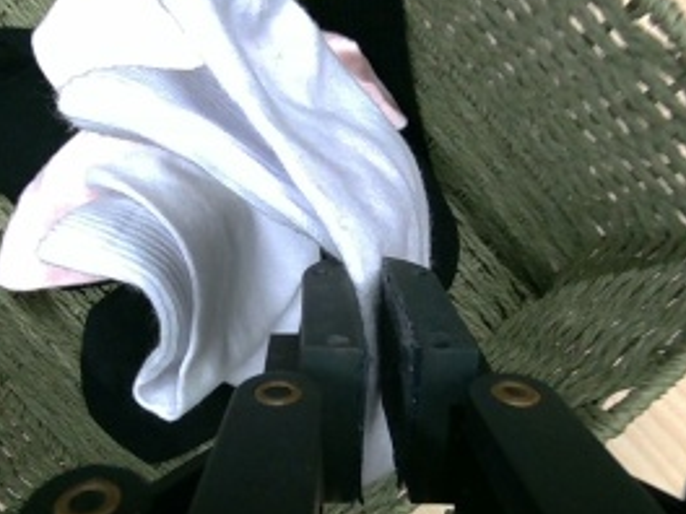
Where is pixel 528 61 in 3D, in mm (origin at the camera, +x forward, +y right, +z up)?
(215, 69, 73)

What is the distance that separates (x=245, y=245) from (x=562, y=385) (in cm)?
12.4

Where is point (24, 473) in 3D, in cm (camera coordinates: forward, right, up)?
(21.6, -12.7, -8.6)

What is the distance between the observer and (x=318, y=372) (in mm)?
79

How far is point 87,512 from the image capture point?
55 millimetres

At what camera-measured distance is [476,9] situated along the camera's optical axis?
0.714 ft

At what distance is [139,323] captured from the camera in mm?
245

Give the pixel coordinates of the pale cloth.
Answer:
(222, 203)

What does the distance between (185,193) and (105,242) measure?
0.04 meters

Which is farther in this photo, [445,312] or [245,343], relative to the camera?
[245,343]

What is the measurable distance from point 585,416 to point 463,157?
5.51 inches

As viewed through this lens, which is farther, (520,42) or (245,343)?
(245,343)

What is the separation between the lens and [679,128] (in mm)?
180

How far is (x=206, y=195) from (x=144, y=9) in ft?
0.30

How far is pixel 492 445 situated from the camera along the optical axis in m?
0.06

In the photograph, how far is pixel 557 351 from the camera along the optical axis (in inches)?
8.19

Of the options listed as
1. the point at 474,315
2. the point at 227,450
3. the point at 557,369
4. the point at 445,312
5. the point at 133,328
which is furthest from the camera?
the point at 474,315

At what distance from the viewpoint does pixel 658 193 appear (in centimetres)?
20.8

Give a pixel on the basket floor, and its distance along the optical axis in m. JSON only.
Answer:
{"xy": [24, 359], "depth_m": 0.246}
